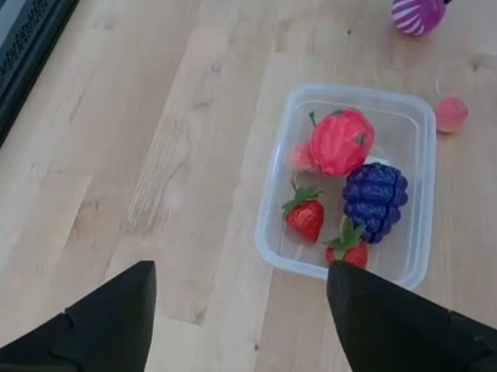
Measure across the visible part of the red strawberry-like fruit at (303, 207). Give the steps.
Real span ~ 4.1 cm
Opposite edges: (303, 187), (303, 236)
Span in the image = 236 - 187 = 49 px
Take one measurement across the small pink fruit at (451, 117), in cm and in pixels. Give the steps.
Real span ~ 3.1 cm
Opposite edges: (451, 97), (451, 132)
Span in the image = 132 - 97 = 35 px
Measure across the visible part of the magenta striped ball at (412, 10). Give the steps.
Real span ~ 5.2 cm
Opposite edges: (392, 10), (445, 10)
Span in the image = 445 - 392 = 53 px
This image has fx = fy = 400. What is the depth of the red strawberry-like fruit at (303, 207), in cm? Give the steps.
Depth = focal length * real span / span in the image = 400 * 4.1 / 49 = 33.5 cm
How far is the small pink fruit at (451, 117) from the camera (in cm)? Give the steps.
Depth = focal length * real span / span in the image = 400 * 3.1 / 35 = 35.4 cm
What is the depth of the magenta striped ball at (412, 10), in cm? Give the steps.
Depth = focal length * real span / span in the image = 400 * 5.2 / 53 = 39.2 cm
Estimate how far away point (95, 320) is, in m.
0.071
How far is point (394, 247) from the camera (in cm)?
33.6
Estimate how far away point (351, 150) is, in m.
0.328
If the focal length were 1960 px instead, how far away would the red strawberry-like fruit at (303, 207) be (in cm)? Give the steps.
Depth = focal length * real span / span in the image = 1960 * 4.1 / 49 = 164.0 cm
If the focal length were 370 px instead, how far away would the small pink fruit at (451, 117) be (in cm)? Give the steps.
Depth = focal length * real span / span in the image = 370 * 3.1 / 35 = 32.8 cm
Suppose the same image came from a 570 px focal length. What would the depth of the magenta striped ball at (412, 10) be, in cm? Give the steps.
Depth = focal length * real span / span in the image = 570 * 5.2 / 53 = 55.9 cm
